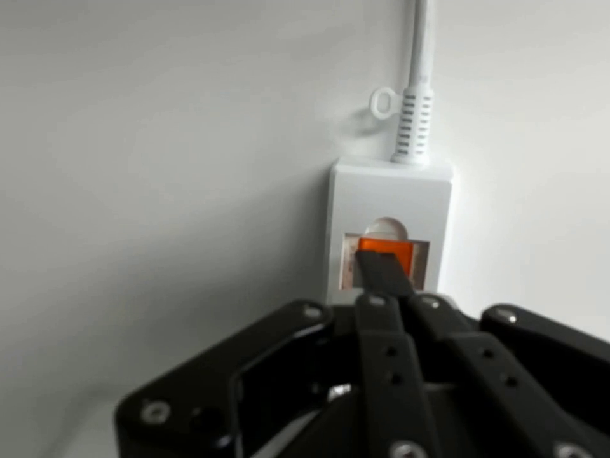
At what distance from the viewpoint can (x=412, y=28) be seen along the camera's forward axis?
0.201m

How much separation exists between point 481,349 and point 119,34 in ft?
0.705

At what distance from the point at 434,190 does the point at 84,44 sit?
0.183m

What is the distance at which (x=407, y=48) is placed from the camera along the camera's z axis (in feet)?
0.665

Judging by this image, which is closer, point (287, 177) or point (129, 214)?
point (287, 177)

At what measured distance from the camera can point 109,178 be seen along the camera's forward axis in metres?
0.247

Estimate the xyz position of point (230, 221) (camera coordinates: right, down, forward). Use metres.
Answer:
(-0.039, -0.004, 0.241)

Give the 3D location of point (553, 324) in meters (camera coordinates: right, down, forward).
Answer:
(0.062, 0.024, 0.119)

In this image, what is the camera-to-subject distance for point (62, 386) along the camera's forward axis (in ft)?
0.969

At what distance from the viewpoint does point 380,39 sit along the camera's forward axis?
204 millimetres

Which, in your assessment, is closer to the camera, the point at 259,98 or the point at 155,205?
the point at 259,98

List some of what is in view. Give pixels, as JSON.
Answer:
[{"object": "white cord", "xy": [422, 51]}]

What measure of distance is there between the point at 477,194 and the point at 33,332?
27.0cm

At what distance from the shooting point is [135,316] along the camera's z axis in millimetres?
269

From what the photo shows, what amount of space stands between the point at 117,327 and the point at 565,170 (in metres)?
0.248

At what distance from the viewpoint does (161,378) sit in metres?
0.095

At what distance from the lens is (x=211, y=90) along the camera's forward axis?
0.734ft
